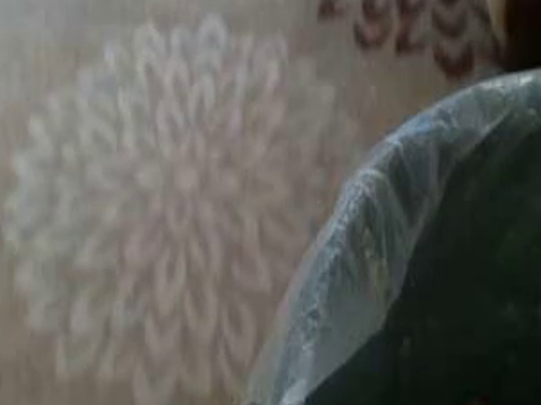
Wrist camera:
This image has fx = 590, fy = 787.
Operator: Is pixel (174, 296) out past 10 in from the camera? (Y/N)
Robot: Y
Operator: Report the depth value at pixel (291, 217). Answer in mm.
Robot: I'd estimate 608 mm.
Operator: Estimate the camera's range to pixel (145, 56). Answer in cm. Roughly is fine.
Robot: 69 cm, roughly.
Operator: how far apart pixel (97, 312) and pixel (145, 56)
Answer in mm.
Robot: About 258 mm apart.
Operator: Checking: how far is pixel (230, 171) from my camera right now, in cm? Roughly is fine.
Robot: That's 63 cm.
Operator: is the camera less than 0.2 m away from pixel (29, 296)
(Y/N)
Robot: N
